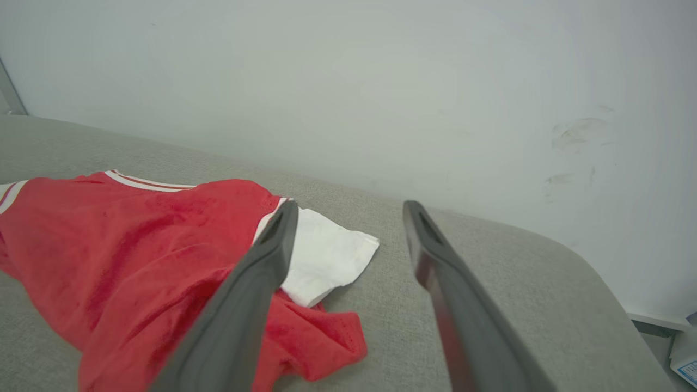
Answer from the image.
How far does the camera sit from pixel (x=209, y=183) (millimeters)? 317
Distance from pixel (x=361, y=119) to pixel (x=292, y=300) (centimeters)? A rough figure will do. 41
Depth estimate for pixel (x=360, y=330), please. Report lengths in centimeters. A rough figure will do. 19
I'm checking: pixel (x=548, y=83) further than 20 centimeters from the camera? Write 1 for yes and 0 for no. 1
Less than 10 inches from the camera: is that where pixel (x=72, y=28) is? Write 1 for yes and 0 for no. 0
